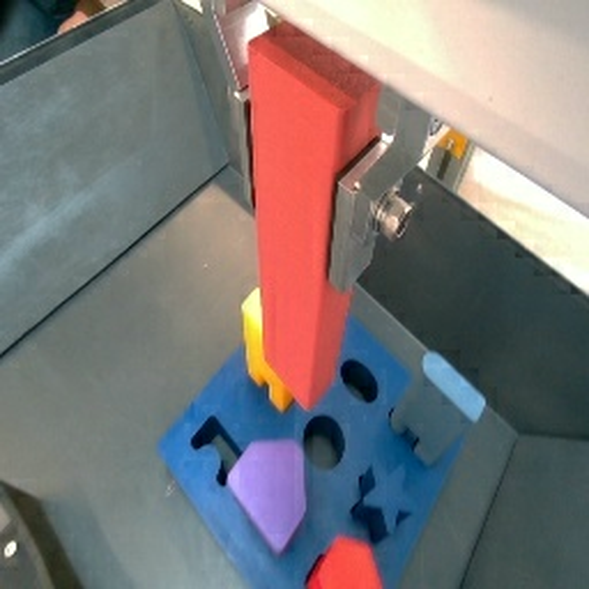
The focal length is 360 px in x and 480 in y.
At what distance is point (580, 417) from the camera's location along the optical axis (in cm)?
36.9

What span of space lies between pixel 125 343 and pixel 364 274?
32.4 centimetres

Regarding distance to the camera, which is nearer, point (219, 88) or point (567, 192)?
point (567, 192)

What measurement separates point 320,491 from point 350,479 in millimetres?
31

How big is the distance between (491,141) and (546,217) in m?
0.45

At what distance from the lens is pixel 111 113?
50.7cm

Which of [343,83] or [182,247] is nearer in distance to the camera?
[343,83]

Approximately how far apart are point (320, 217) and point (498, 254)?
318 millimetres

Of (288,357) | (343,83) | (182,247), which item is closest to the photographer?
(343,83)

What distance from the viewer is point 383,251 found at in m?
0.47

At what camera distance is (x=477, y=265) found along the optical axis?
0.39 meters

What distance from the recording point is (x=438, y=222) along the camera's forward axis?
0.40 metres

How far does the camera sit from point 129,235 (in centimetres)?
52.2

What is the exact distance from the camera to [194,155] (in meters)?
0.57

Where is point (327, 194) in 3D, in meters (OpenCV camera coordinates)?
(0.013, -0.025, 0.118)

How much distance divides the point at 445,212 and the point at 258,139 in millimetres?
320

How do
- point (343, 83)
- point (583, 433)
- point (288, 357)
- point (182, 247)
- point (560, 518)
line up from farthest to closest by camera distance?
point (182, 247) → point (583, 433) → point (560, 518) → point (288, 357) → point (343, 83)

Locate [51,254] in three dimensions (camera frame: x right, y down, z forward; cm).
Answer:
(-31.2, -4.0, 47.1)

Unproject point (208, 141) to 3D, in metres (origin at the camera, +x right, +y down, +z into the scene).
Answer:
(-0.130, -0.187, 0.583)

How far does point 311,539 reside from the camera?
1.074ft

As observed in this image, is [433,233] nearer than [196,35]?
Yes

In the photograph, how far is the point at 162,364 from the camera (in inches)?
17.70
